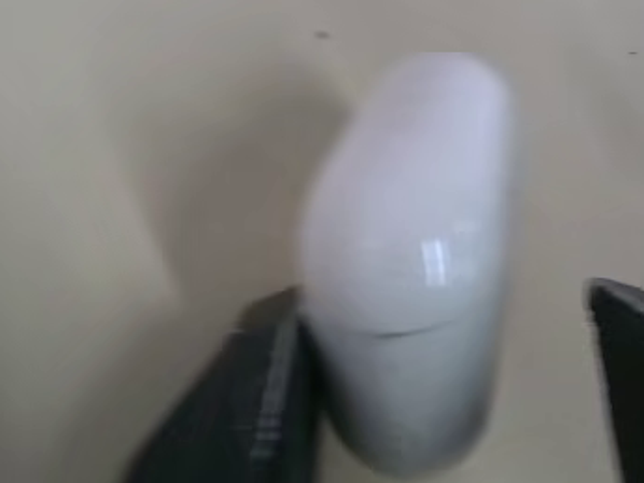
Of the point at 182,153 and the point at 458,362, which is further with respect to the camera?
the point at 182,153

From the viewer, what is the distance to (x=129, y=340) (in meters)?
0.090

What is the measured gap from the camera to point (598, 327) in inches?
3.62

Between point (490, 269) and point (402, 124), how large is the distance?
0.022 m

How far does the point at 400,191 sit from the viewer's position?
3.15 inches

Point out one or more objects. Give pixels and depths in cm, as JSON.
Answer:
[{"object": "earbud case", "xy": [406, 263], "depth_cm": 7.6}]

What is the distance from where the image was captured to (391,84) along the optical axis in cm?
10.0

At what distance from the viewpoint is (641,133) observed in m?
0.204

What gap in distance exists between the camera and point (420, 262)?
7.7cm

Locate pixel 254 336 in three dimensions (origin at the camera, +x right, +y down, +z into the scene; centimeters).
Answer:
(-0.8, 1.1, 8.6)

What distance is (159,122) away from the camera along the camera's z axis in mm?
108

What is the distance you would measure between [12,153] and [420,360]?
0.188 ft

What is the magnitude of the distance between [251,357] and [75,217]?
0.103ft

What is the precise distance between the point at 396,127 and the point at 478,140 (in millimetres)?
10

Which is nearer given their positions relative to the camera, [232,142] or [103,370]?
[103,370]

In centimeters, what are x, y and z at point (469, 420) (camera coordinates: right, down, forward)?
(1.8, 2.1, 8.6)

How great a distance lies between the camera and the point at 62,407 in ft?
0.278
